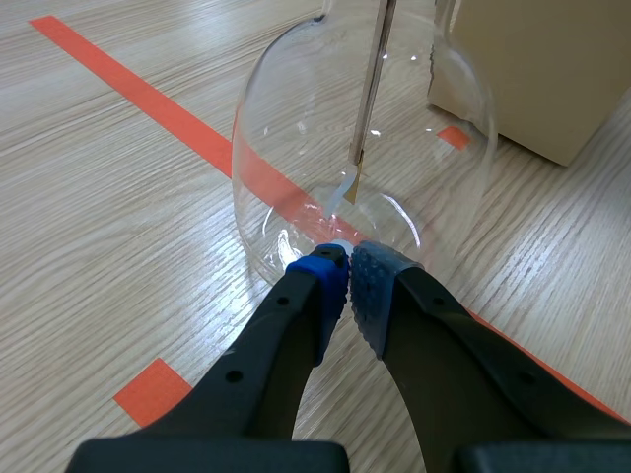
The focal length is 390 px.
Query: Give me the depth of the box located at (532, 69).
Result: 20.8 centimeters.
Query: Give me the depth of the surface at (222, 268).
Result: 17.4 centimeters.
Query: Give me the depth of the surface at (563, 296).
Result: 17.2 centimeters.
Query: Give me the depth of the surface at (426, 391).
Result: 8.9 centimeters.
Query: Give me the depth of the surface at (173, 381).
Result: 14.2 centimeters.
Query: Give me the depth of the surface at (553, 18).
Result: 18.9 centimeters.
Query: From the camera's point of view, is the surface at (200, 211) or the surface at (114, 398) farther away?
Result: The surface at (200, 211).
